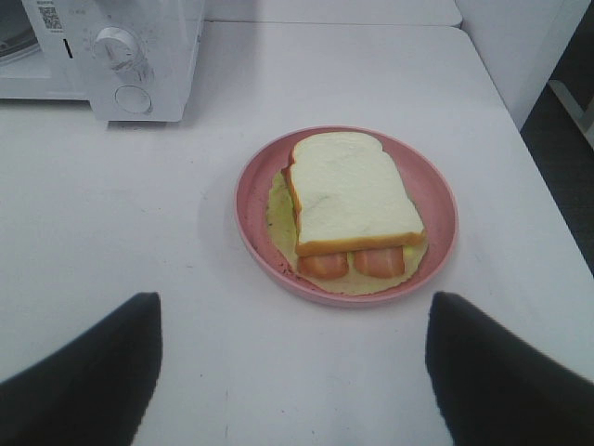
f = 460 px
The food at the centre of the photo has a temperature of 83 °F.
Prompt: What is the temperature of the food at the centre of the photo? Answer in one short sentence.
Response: The food's temperature is 83 °F.

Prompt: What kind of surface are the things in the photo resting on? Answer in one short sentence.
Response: They are resting on a plain white tabletop.

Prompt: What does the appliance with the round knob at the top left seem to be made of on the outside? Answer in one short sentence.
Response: Its outside seems to be made of grey plastic or painted metal.

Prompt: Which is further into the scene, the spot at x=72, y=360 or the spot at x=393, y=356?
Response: the spot at x=393, y=356

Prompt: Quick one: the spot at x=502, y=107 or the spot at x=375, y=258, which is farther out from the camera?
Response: the spot at x=502, y=107

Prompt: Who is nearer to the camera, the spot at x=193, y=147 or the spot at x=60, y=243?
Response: the spot at x=60, y=243

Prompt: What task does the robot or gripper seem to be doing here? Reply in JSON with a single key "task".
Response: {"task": "making a sandwich"}

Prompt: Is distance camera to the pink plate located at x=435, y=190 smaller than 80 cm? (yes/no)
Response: yes

